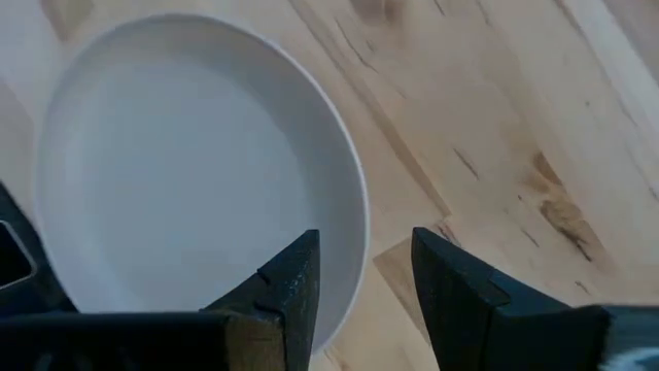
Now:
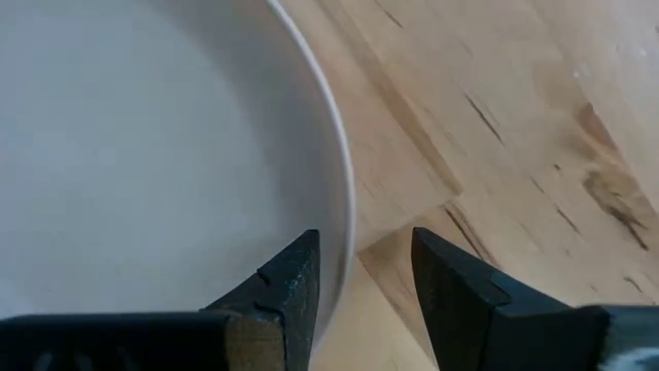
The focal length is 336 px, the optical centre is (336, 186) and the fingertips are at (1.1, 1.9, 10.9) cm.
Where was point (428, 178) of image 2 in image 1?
[425, 204]
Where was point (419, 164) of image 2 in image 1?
[418, 192]
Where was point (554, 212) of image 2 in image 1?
[519, 231]
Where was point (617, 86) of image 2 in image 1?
[559, 139]
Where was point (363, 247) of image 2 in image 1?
[376, 254]
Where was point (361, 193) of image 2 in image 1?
[375, 211]
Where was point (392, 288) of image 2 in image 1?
[399, 286]
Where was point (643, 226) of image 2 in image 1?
[586, 242]
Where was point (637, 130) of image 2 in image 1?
[576, 171]
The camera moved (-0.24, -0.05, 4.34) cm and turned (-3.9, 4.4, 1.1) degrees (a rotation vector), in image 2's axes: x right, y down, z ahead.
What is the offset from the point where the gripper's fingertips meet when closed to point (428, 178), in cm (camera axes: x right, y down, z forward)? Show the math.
Match in image 1: (425, 204)
Lens distortion: small
Without the rotation = (425, 204) rotated by (3.9, -4.4, -1.1) degrees = (398, 180)
Shift in x = 398 - 428 = -30 px
Pixels from centre = 398 - 336 = 62 px
Depth = (focal length * move right - pixels from centre * move ahead) / shift = (336 * (-0.24) - 62 * 4.34) / (-30) = (-80.64 - 269.08) / (-30) = -349.72 / (-30) = 11.7 cm
Right of the camera = (x - centre x) * depth / focal length = (428 - 336) * 11.7 / 336 = 3.2 cm
Down from the camera = (y - centre y) * depth / focal length = (178 - 186) * 11.7 / 336 = -0.3 cm
Offset = (right, down, depth) - fingertips = (3.2, -0.3, 11.7) - (1.1, 1.9, 10.9) = (2.1, -2.2, 0.8) cm
Would the fingertips close on that exact spot? maybe
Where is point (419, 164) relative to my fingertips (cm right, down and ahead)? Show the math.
Match in image 1: (418, 192)
Lens distortion: small
Without the rotation = (418, 192) rotated by (3.9, -4.4, -1.1) degrees = (391, 168)
Shift in x = 391 - 419 = -28 px
Pixels from centre = 391 - 336 = 55 px
Depth = (focal length * move right - pixels from centre * move ahead) / shift = (336 * (-0.24) - 55 * 4.34) / (-28) = (-80.64 - 238.7) / (-28) = -319.34 / (-28) = 11.4 cm
Right of the camera = (x - centre x) * depth / focal length = (419 - 336) * 11.4 / 336 = 2.8 cm
Down from the camera = (y - centre y) * depth / focal length = (164 - 186) * 11.4 / 336 = -0.7 cm
Offset = (right, down, depth) - fingertips = (2.8, -0.7, 11.4) - (1.1, 1.9, 10.9) = (1.7, -2.6, 0.5) cm
Would the fingertips close on that exact spot? no
